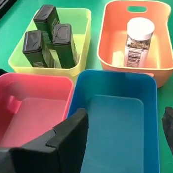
> How far away from the fingertips is the orange bin near <167, 57> in cm? Round it. Format: JSON
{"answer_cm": 25}
> Determine whether the blue bin near <116, 121> is within 40cm of the end-effector fingertips. Format: JSON
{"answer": true}
